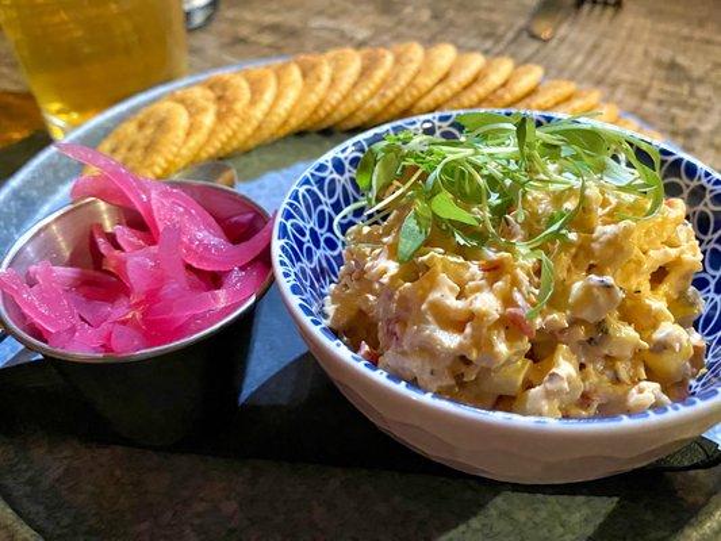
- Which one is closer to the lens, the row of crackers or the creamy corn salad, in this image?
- Checking the row of crackers against the creamy corn salad, the one with less depth is the creamy corn salad.
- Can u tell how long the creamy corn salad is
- From one end to the other, the creamy corn salad is roughly 4.1 in.
